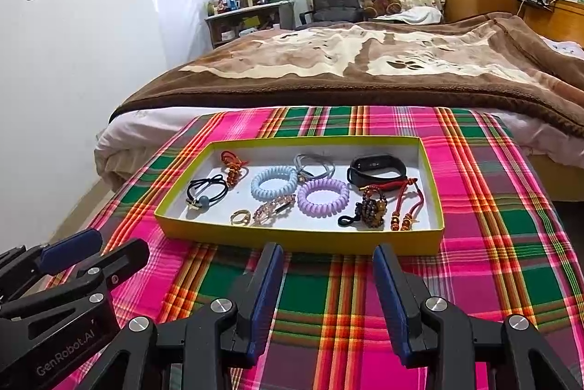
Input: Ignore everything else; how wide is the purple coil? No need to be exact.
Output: Roughly 2 in
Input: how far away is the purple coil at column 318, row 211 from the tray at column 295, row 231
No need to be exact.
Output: Roughly 2 in
